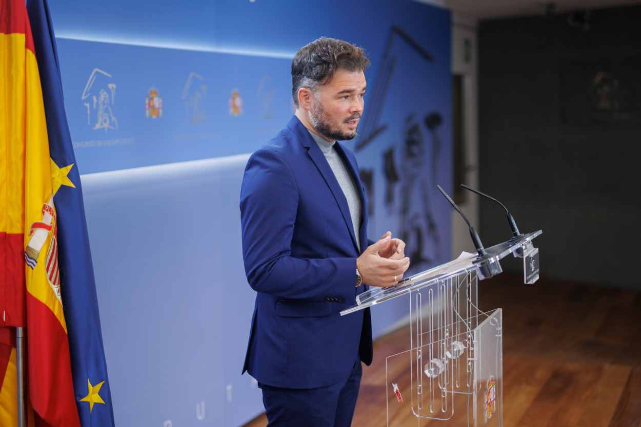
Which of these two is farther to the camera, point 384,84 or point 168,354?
point 384,84

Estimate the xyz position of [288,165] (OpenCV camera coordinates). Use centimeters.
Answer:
(-8, -12, 178)

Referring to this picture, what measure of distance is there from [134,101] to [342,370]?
4.68ft

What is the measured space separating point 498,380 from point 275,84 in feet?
6.99

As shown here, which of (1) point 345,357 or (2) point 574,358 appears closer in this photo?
(1) point 345,357

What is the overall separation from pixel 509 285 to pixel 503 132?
60.7 inches

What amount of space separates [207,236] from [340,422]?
53.8 inches

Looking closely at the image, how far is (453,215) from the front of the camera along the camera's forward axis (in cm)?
644

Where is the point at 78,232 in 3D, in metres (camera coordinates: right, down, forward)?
(-0.70, 0.05, 2.02)

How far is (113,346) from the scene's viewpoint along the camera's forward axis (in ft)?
8.77

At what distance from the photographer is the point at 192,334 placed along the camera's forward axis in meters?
3.10

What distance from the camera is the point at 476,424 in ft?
5.94

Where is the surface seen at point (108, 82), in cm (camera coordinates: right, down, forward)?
(-79, -49, 260)

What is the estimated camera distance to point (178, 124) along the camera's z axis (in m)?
2.96

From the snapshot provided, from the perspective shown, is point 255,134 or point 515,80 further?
point 515,80

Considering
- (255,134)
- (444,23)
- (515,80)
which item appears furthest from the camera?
(515,80)

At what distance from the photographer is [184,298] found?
3.04m

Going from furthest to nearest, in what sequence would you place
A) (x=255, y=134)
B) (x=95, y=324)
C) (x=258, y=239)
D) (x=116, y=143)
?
(x=255, y=134)
(x=116, y=143)
(x=95, y=324)
(x=258, y=239)

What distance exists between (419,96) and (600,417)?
2.74 m

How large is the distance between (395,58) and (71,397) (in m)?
3.62

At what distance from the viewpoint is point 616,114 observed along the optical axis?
6402 millimetres

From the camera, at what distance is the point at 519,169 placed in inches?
275

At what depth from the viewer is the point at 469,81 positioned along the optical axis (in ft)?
22.9
